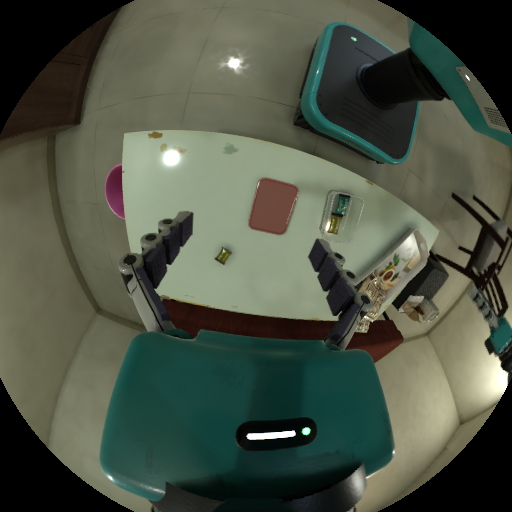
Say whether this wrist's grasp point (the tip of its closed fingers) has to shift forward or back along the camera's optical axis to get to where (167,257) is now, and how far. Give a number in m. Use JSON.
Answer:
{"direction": "back", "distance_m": 0.043}

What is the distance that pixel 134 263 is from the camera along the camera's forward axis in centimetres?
7.2

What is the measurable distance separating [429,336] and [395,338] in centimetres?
299.3

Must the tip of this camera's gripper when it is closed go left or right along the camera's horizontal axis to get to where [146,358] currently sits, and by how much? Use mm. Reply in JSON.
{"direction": "left", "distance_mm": 26}

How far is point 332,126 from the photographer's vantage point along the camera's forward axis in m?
0.39

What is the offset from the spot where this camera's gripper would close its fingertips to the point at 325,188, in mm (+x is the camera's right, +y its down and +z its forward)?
(160, -137, 198)

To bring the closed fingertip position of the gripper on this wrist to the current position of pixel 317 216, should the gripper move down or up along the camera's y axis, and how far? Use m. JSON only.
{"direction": "up", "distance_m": 0.078}

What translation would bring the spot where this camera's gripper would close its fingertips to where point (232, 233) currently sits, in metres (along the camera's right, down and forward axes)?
(-0.057, -0.038, 0.266)

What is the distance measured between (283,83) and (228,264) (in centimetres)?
78.5

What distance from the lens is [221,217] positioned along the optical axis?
39.0 cm

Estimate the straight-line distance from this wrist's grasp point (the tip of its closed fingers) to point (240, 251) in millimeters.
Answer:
299

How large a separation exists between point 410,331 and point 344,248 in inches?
120.84

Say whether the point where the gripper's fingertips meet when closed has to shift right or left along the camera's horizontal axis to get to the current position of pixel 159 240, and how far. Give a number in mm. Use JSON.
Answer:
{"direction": "left", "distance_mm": 58}

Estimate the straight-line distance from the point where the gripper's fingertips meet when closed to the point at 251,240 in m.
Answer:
0.28

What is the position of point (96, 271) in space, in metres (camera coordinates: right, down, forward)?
(-1.434, 0.139, 1.056)

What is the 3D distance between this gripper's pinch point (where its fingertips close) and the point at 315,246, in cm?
5.7

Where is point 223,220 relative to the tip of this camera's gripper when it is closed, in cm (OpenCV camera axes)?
(-7.6, -6.7, 24.6)

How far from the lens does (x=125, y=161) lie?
11.44 inches

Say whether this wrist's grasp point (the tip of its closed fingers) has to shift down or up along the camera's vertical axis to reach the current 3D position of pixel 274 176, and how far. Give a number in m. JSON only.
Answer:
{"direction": "up", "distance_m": 0.152}

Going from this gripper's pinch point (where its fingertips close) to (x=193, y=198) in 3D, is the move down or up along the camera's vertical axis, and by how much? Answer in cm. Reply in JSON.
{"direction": "up", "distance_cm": 11.6}
